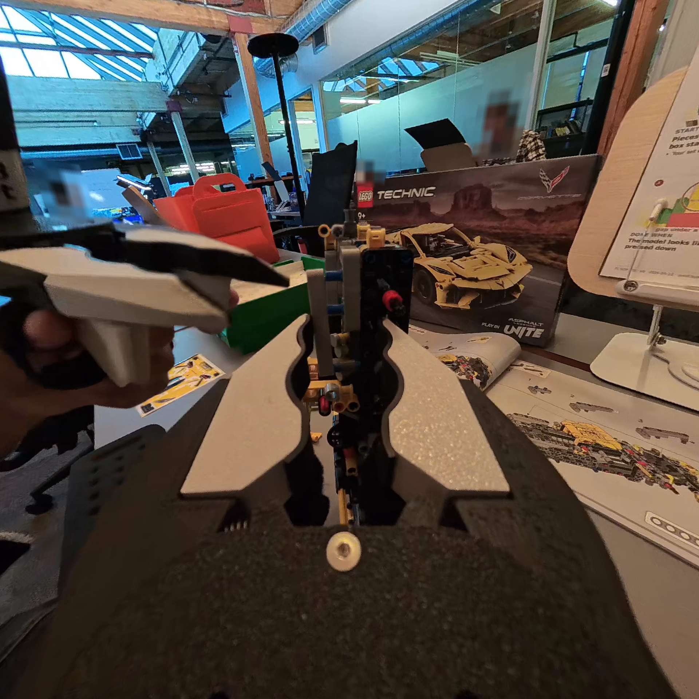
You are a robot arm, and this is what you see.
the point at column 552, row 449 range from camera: 310 mm
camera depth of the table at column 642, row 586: 209 mm
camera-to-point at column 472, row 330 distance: 537 mm
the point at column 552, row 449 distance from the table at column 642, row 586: 119 mm
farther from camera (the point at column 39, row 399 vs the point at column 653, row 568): The point at column 653, row 568
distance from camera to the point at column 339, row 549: 52 mm
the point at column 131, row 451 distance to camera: 348 mm
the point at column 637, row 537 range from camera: 235 mm
